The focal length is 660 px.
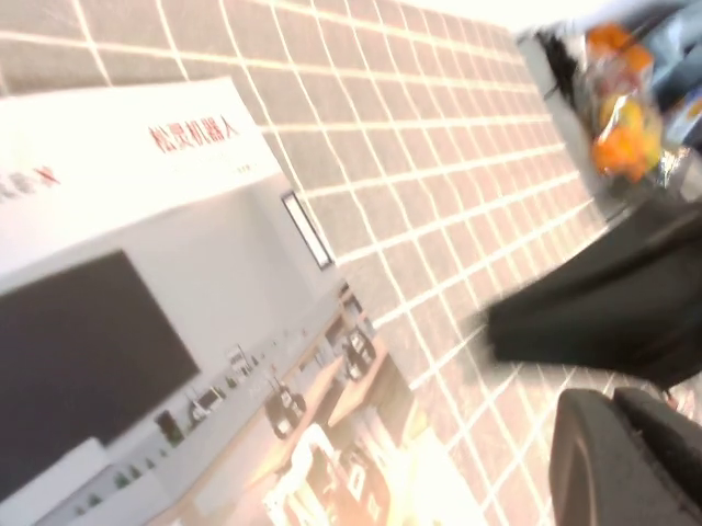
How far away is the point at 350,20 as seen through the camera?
57.6cm

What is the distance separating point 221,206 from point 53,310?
0.122 m

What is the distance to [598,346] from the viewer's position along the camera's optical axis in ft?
0.874

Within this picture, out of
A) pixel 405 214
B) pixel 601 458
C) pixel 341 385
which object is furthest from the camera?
pixel 405 214

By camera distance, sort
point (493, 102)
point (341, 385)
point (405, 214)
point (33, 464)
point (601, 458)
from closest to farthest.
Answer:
1. point (601, 458)
2. point (33, 464)
3. point (341, 385)
4. point (405, 214)
5. point (493, 102)

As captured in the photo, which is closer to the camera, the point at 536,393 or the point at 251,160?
the point at 251,160

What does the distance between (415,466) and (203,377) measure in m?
0.153

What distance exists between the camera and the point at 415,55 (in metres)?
0.681

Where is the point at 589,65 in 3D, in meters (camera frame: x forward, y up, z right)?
(1.339, 0.416, 0.486)

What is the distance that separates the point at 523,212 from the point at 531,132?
0.720ft

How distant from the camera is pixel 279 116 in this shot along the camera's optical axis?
1.405 feet

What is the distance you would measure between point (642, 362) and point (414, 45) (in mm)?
510

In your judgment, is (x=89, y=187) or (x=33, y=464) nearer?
(x=33, y=464)

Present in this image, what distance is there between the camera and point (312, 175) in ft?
1.406

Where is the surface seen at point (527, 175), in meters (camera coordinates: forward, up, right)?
(0.805, 0.117, 0.218)

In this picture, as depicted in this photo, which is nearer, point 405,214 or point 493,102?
point 405,214

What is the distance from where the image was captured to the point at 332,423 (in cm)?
33.0

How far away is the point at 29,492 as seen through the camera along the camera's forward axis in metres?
0.204

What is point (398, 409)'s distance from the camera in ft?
1.269

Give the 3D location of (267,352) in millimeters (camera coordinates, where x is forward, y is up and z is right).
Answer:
(316, -38, -38)

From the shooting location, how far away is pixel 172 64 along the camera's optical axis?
14.39 inches

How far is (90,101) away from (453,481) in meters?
0.287

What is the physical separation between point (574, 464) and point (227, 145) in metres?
0.308
